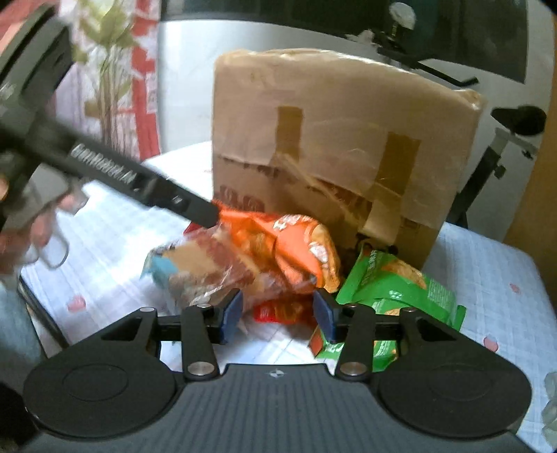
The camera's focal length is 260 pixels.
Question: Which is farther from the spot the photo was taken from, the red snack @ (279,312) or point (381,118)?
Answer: the red snack @ (279,312)

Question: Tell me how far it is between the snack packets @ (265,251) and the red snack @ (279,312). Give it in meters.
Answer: 0.057 metres

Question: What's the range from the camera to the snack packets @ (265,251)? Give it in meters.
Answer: 0.210 metres

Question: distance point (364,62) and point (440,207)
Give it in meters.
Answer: 0.137 metres

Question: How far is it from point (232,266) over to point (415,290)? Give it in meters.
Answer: 0.148 metres

